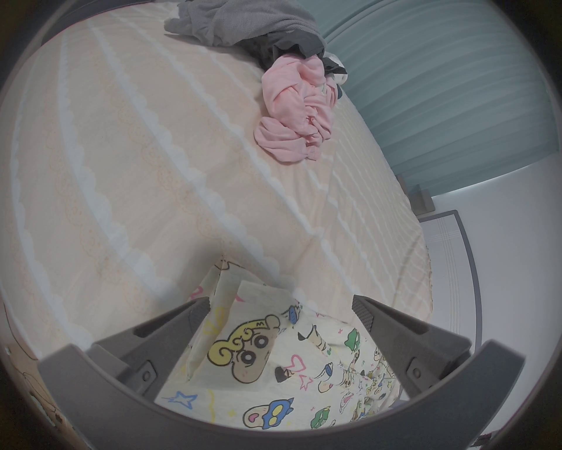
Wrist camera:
How far away does the spot at x=370, y=250 sit from the point where this was shot? [cm] A rough figure will do. Just the number.
=> 31
quick check: the spot at x=285, y=94 or the spot at x=325, y=134 closer to cam?
=> spot at x=285, y=94
If you measured from the camera, how much farther would the spot at x=361, y=121 be than the spot at x=186, y=124? [cm] A rough figure will do. Just the number.
=> 62
